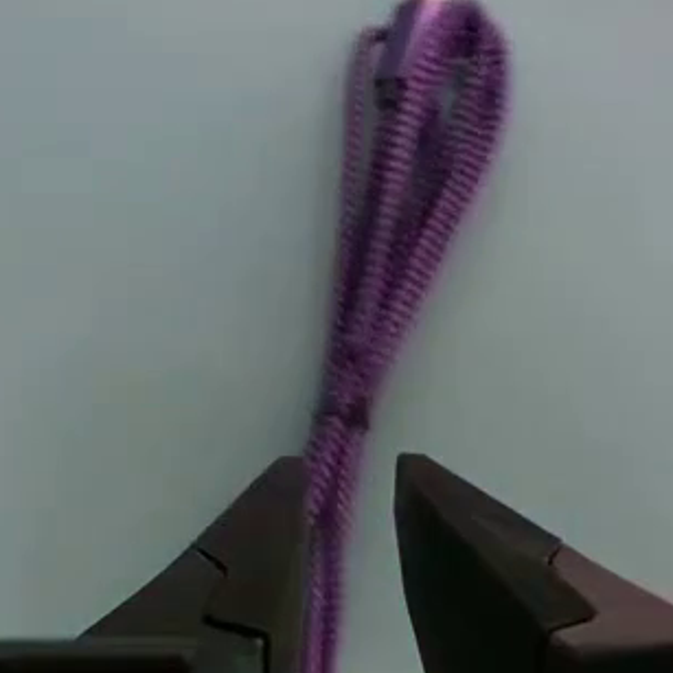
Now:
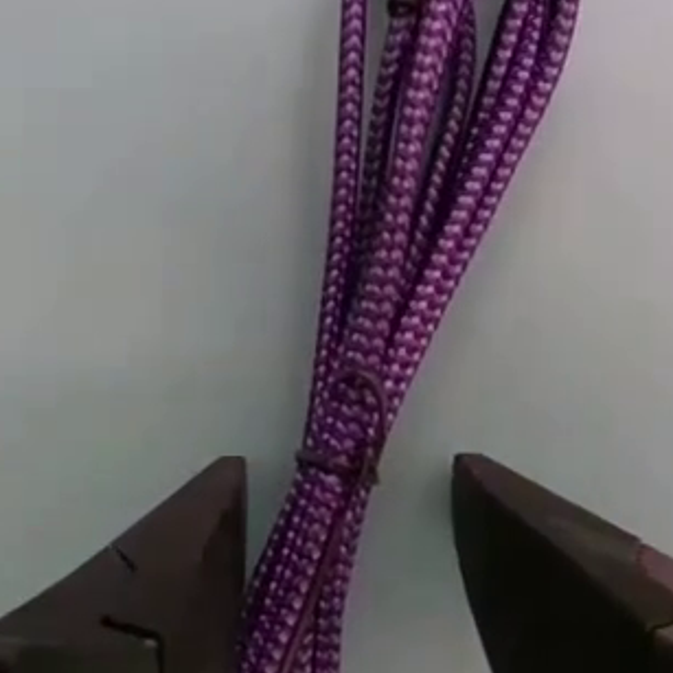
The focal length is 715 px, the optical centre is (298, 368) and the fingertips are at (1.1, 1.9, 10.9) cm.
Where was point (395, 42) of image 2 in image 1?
[381, 128]
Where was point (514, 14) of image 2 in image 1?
[461, 105]
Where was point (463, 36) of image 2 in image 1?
[429, 121]
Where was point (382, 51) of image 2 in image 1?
[372, 134]
